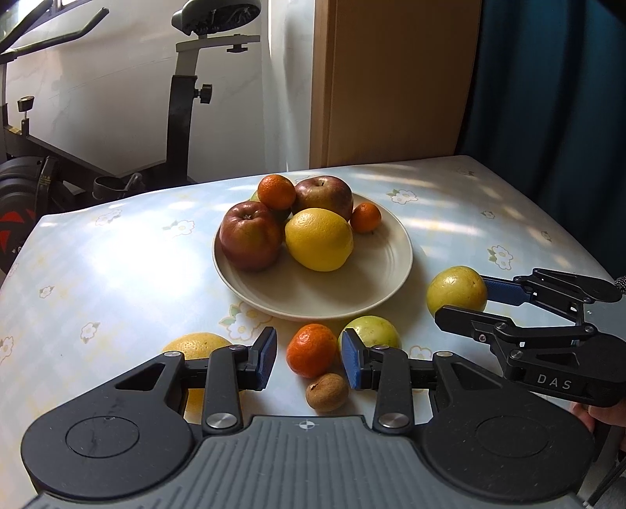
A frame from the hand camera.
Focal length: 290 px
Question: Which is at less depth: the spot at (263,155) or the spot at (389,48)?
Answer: spot at (389,48)

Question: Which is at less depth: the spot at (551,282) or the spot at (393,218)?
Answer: spot at (551,282)

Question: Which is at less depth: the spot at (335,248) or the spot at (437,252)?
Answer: spot at (335,248)

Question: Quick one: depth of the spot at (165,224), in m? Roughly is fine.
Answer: 0.34

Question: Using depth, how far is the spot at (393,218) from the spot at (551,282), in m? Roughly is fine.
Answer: 0.18

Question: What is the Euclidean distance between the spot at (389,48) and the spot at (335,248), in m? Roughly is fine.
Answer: 0.37

